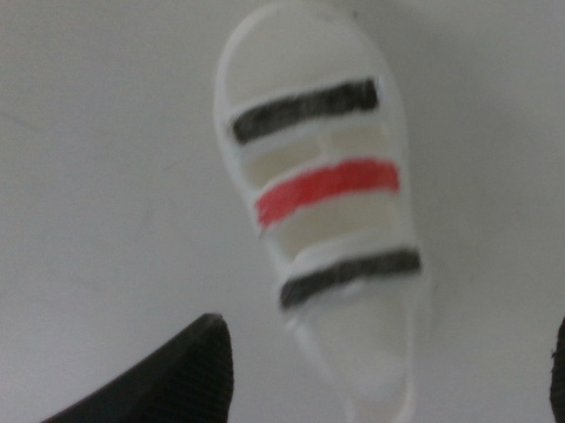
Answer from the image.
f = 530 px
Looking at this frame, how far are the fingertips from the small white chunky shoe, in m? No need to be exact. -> 0.06 meters
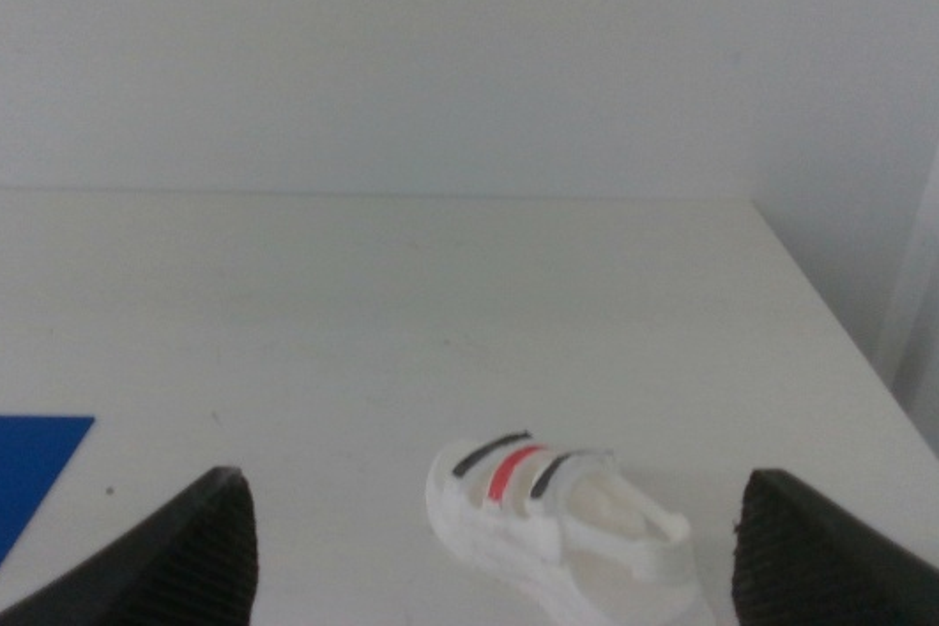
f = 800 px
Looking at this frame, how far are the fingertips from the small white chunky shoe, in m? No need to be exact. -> 0.16 meters
